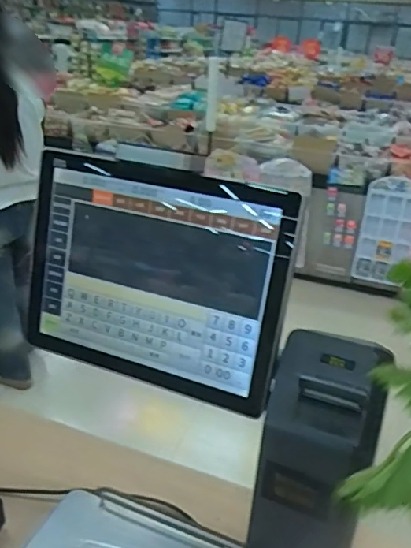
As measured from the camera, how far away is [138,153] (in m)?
0.572

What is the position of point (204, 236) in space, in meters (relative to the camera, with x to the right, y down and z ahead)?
(-0.001, -0.044, 0.598)

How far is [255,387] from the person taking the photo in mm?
600

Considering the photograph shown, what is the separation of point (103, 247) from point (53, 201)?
0.299 ft

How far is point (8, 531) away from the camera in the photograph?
29.67 inches

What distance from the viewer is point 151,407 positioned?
2146 mm

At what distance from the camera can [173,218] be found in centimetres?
60.4

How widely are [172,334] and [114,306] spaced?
0.087 metres

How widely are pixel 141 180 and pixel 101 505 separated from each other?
438mm

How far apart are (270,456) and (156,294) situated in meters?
0.235

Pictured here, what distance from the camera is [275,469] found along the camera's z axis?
58.2cm

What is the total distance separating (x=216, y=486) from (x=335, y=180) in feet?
7.560

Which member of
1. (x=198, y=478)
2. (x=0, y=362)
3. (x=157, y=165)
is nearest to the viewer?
(x=157, y=165)

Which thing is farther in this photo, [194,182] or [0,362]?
[0,362]

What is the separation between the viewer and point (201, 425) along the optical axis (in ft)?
6.426

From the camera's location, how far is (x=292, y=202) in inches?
21.69

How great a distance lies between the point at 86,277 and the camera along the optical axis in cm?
66.6

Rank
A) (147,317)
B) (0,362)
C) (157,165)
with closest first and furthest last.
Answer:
1. (157,165)
2. (147,317)
3. (0,362)

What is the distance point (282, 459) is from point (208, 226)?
27.9cm

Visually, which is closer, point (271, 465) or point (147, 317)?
point (271, 465)

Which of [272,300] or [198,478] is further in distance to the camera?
[198,478]

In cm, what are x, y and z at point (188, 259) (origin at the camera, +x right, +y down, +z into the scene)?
(-2.1, -1.8, 61.5)

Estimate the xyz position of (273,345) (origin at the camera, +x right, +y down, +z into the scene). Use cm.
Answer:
(8.0, 8.4, 59.2)
